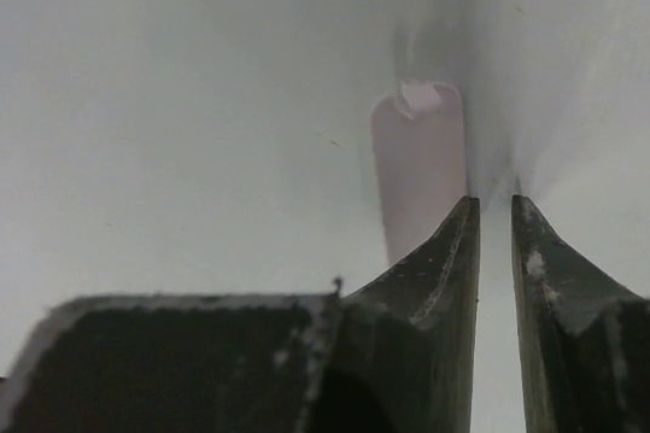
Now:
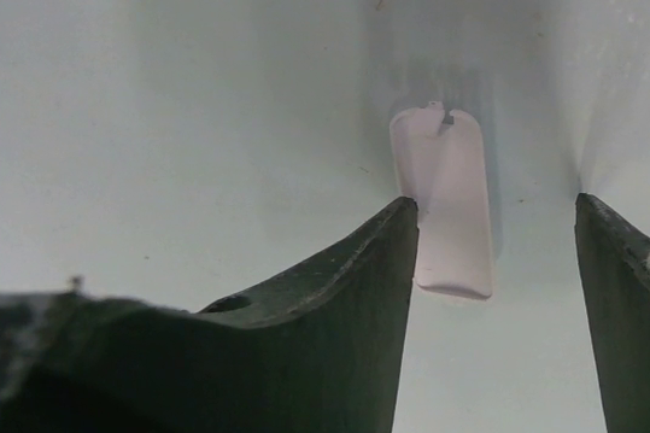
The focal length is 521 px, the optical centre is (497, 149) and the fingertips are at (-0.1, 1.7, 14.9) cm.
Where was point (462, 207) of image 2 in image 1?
[437, 195]
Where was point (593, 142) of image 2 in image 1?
[566, 126]
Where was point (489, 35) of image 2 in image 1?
[467, 8]
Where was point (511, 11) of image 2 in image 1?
out of view
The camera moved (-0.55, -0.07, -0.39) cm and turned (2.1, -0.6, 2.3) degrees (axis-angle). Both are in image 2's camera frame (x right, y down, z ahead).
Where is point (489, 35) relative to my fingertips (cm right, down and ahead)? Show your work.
In image 1: (467, 8)
Lens distortion: small
With the camera's turn undone = (467, 8) rotated by (-2.1, 0.6, -2.3) degrees = (468, 30)
Disparity in x = 468 − 489 = -21 px
Pixels from centre = 468 − 497 = -29 px
Depth = (focal length × move right − pixels from centre × move ahead) ÷ disparity = (521 × (-0.55) − (-29) × (-0.39)) ÷ (-21) = (-286.55 − 11.31) ÷ (-21) = -297.86 ÷ (-21) = 14.2 cm
Right of the camera = (x − centre x) × depth ÷ focal length = (489 − 497) × 14.2 ÷ 521 = -0.2 cm
Down from the camera = (y − centre y) × depth ÷ focal length = (35 − 149) × 14.2 ÷ 521 = -3.1 cm
Offset = (right, down, depth) − fingertips = (-0.2, -3.1, 14.2) − (-0.1, 1.7, 14.9) = (-0.1, -4.8, -0.7) cm
Would closing now pinch that exact spot? no
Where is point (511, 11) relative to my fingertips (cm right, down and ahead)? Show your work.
In image 1: out of view, so can't triangulate
Depth by eye ≈ 13.2 cm
Right of the camera = (x − centre x) × depth ÷ focal length = (511 − 497) × 13.2 ÷ 521 = 0.4 cm
Down from the camera = (y − centre y) × depth ÷ focal length = (11 − 149) × 13.2 ÷ 521 = -3.5 cm
Offset = (right, down, depth) − fingertips = (0.4, -3.5, 13.2) − (-0.1, 1.7, 14.9) = (0.5, -5.2, -1.7) cm
Would closing now pinch that exact spot? no
